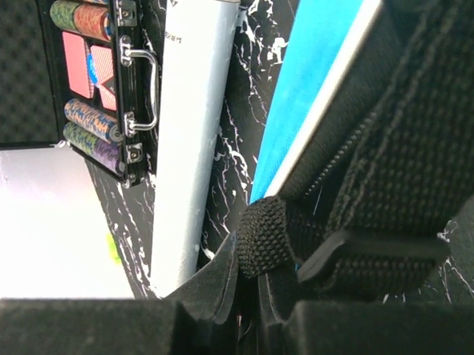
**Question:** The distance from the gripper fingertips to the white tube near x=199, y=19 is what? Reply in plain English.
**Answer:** Distance from the claw tips to the white tube near x=199, y=19 is estimated at 23.2 centimeters.

